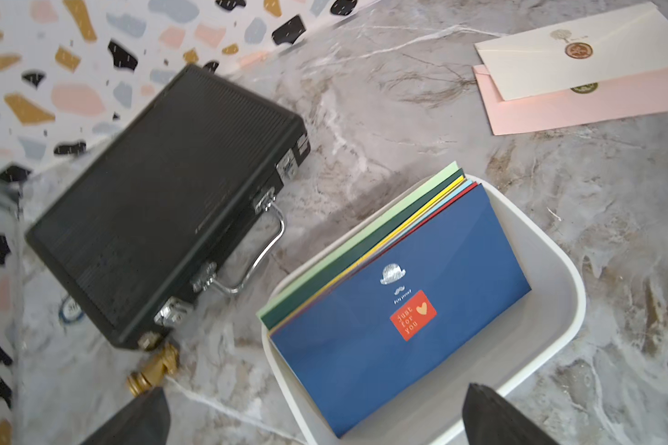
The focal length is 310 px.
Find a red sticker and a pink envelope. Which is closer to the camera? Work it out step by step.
Red sticker: at (415, 314), depth ≈ 27.2 cm
Pink envelope: at (666, 90), depth ≈ 35.6 cm
Compare the depths: 27.2 < 35.6
Answer: red sticker
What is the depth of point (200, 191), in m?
0.337
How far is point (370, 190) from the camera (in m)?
0.374
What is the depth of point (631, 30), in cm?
39.5
